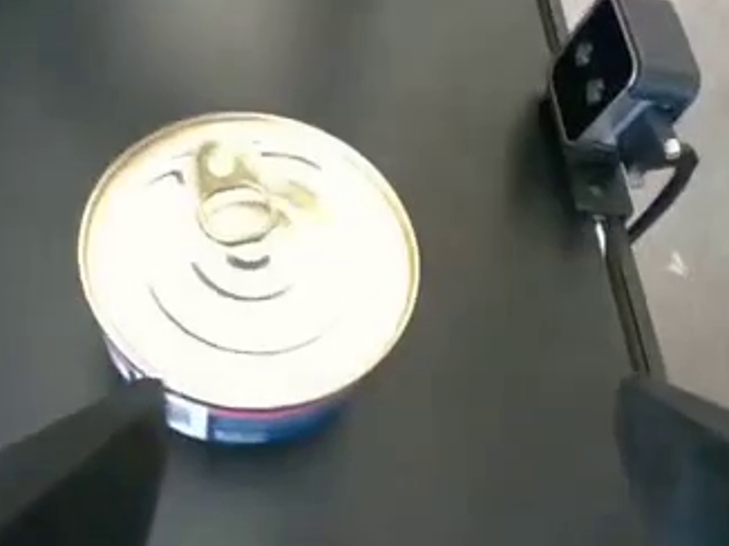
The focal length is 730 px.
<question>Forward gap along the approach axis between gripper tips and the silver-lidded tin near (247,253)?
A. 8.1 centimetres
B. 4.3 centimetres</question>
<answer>A</answer>
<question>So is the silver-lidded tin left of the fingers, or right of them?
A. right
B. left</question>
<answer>B</answer>
